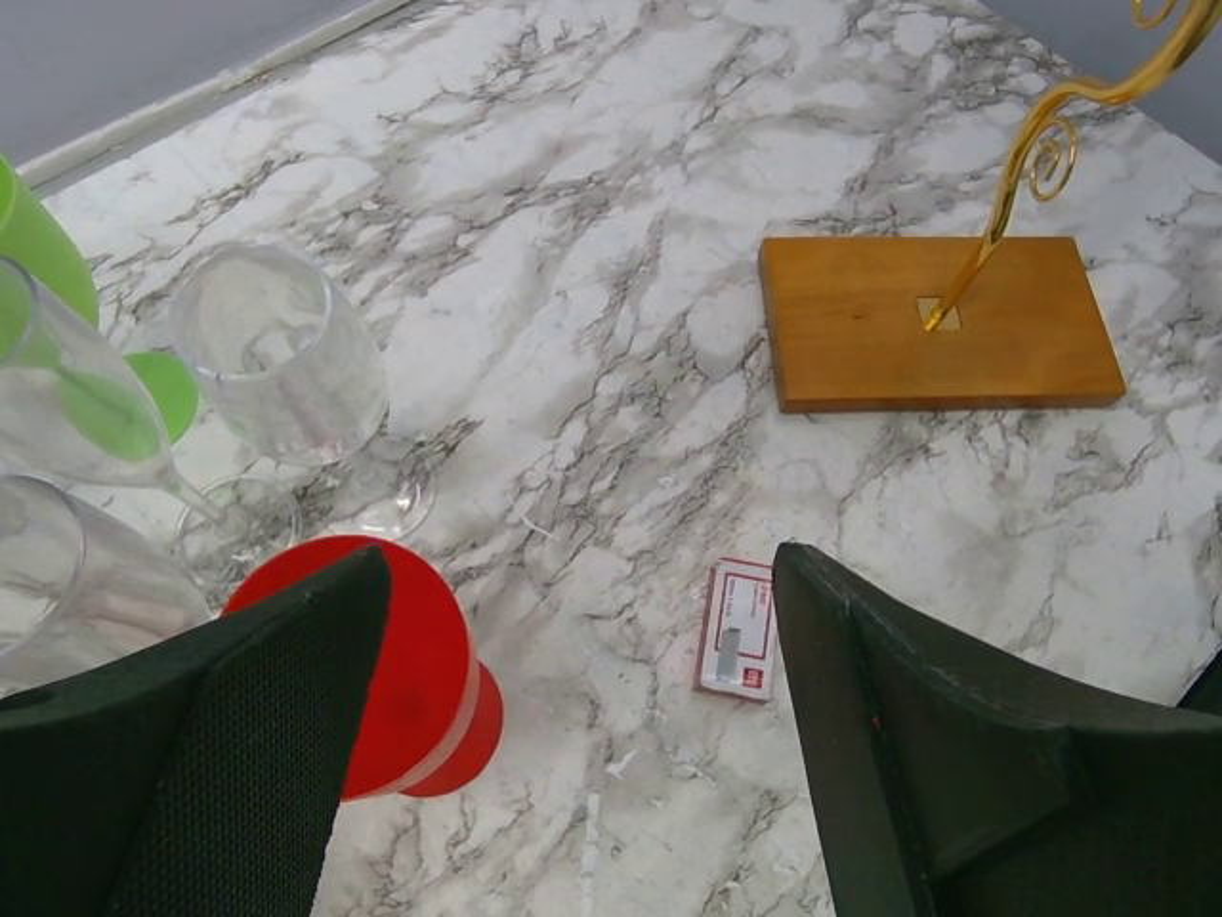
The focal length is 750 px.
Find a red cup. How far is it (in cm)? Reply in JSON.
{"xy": [434, 711], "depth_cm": 22.6}
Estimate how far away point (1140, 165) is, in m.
0.55
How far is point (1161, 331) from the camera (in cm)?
49.3
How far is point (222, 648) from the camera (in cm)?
9.0
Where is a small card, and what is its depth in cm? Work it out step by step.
Location: (736, 658)
Opposite edges: (732, 694), (752, 561)
Size in pixels = sqrt((752 - 732)**2 + (694 - 561)**2) = 134 px
Physical size ~ 7.0 cm
Depth = focal length * physical size / size in pixels = 750 * 7.0 / 134 = 39.2 cm
